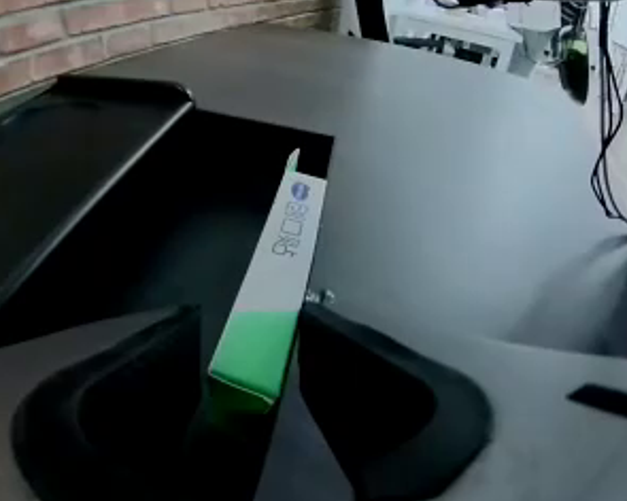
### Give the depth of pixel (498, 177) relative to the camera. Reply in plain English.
Pixel (498, 177) appears at a camera distance of 31.9 cm.

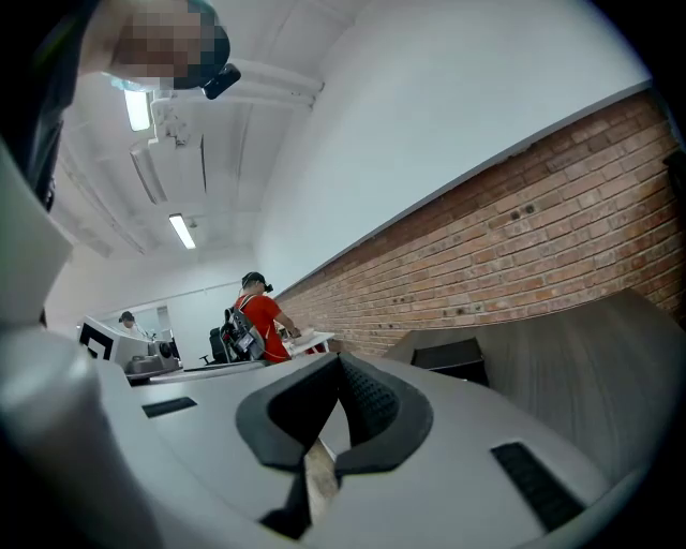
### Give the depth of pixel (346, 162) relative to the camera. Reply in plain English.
Pixel (346, 162) appears at a camera distance of 96.6 cm.

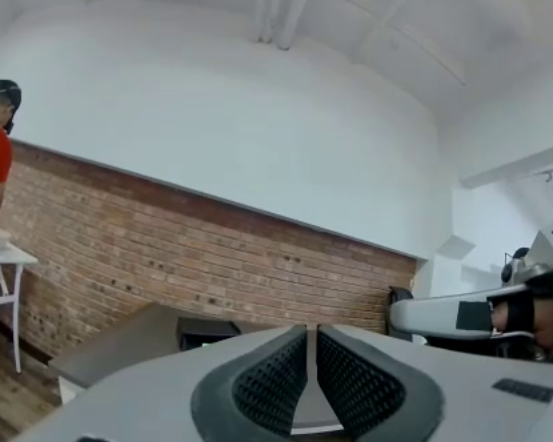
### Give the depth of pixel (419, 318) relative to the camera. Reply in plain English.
Pixel (419, 318) appears at a camera distance of 11.1 cm.

